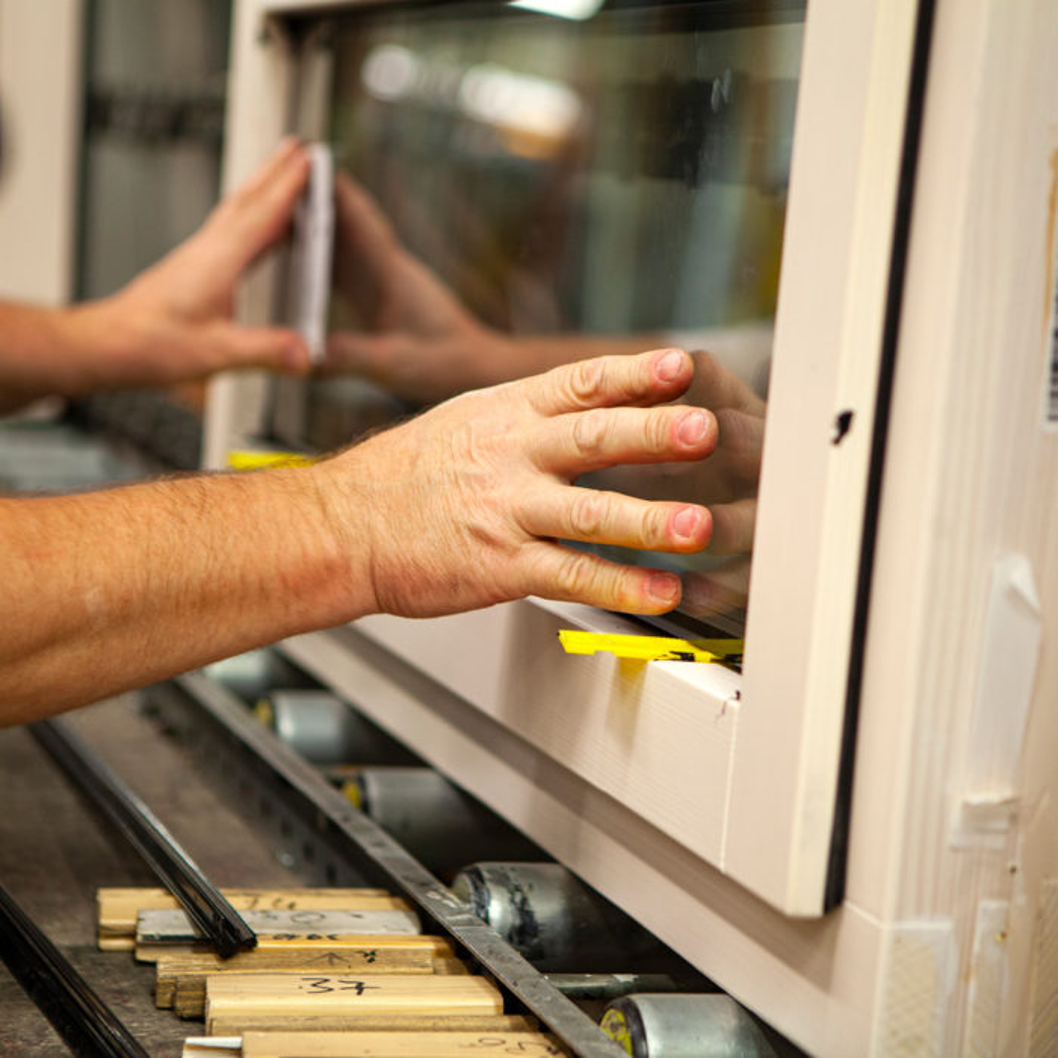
[INFO] the yellow spacer block at (650, 647) depth estimate: 1.056 meters
[INFO] est. distance the grey roller at (686, 1027) to the yellow spacer block at (650, 647): 0.181 meters
[INFO] the grey roller at (686, 1027) camera distance: 1.001 meters
